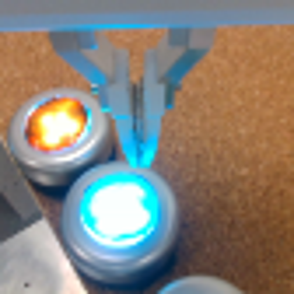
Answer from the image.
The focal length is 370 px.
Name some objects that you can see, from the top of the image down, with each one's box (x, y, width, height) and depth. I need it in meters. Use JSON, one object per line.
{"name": "round silver push light", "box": [7, 88, 105, 98], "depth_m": 0.231}
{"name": "round silver push light", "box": [63, 161, 115, 126], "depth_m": 0.196}

